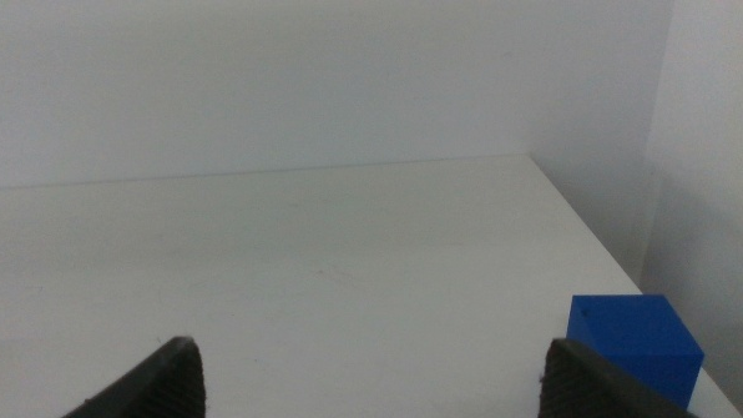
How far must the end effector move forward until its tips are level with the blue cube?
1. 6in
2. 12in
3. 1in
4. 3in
1

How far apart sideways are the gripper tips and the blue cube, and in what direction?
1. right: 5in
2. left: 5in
1

